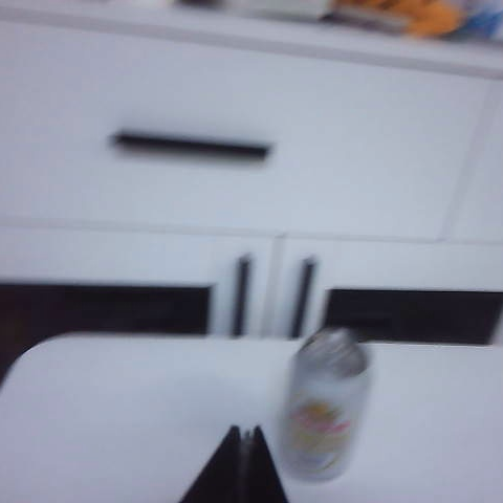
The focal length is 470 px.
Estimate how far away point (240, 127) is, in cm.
47.2
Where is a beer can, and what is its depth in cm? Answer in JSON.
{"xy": [328, 403], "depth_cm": 35.2}
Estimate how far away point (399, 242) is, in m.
0.570
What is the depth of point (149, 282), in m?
0.546
